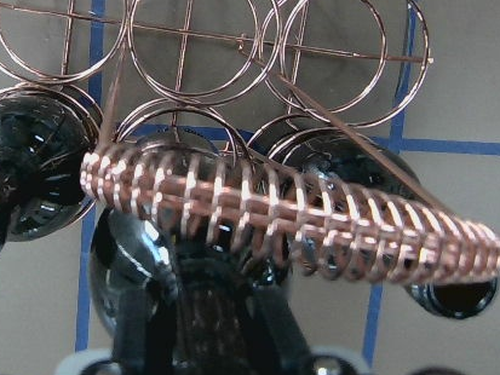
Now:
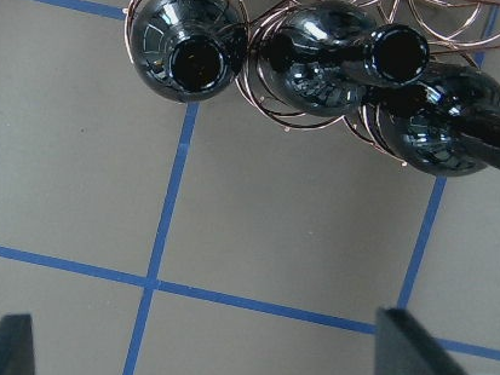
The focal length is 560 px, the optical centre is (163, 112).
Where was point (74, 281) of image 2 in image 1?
out of view
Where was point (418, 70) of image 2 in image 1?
moved
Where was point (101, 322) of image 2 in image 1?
out of view
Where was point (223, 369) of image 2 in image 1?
out of view
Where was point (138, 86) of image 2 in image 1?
hidden
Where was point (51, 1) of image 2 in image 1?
out of view
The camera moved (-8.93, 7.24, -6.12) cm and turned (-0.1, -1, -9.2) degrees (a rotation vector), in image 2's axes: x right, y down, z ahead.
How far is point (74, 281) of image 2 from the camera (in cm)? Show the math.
Same point in image 1: out of view, so can't triangulate
Depth ≈ 52.9 cm
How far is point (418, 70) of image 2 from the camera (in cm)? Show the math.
Same point in image 1: it moved, so can't triangulate
Depth ≈ 24.7 cm
